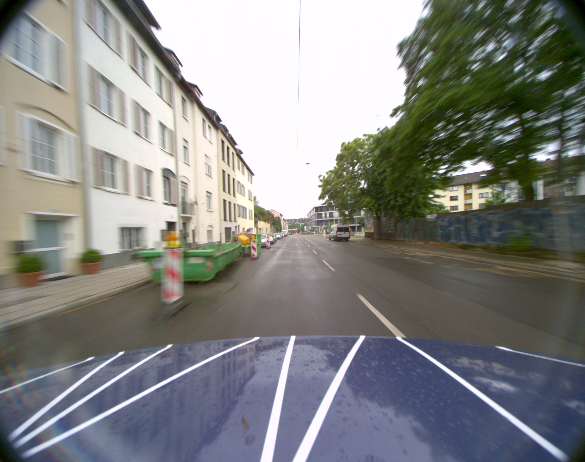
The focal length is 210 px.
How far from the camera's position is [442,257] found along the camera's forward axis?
1109cm

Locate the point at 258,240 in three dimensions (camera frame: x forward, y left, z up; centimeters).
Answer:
(1462, 251, -53)

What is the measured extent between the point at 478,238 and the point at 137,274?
1704cm

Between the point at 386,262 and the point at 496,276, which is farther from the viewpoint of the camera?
the point at 386,262

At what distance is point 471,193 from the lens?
5578 centimetres

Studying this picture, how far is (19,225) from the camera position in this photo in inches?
236

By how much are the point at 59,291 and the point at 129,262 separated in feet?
13.5

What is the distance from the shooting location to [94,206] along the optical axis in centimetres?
834

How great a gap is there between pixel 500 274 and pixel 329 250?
37.5ft

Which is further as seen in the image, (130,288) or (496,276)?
(496,276)

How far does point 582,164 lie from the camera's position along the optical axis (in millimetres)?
7733

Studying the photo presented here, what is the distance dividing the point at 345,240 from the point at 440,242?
14.6m

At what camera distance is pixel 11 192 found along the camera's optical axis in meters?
5.80

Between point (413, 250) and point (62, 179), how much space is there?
18.6 meters

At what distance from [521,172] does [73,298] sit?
1608cm

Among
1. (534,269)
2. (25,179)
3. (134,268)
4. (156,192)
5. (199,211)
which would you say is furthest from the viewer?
(199,211)

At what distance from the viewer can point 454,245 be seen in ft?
43.9

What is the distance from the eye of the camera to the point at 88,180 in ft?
26.5

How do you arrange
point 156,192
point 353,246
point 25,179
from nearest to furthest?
point 25,179, point 156,192, point 353,246

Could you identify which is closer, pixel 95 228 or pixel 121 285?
pixel 121 285

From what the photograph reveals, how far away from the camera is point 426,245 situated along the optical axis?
53.5 feet

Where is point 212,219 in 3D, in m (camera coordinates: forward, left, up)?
(19.54, 7.72, 1.29)

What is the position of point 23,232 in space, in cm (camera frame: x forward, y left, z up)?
(607, 798, 4)
